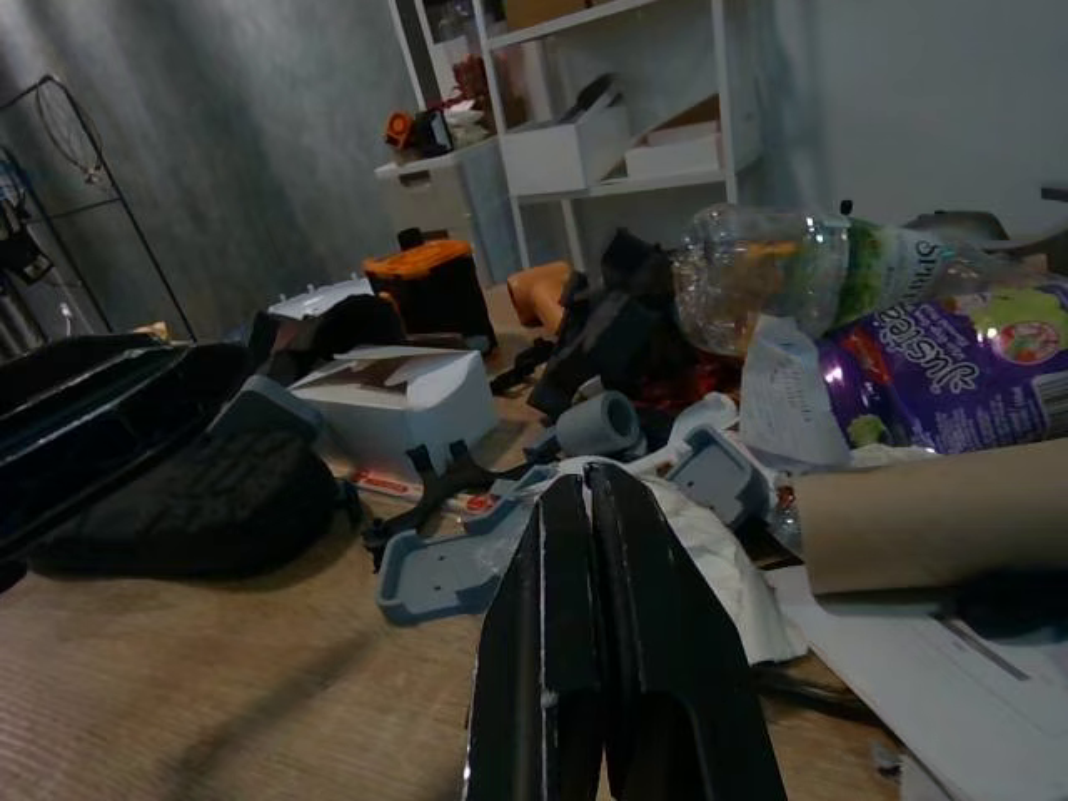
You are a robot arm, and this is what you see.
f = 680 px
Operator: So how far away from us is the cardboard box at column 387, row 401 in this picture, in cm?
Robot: 36.0 cm.
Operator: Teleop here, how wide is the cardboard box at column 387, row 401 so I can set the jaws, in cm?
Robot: 9.4 cm.
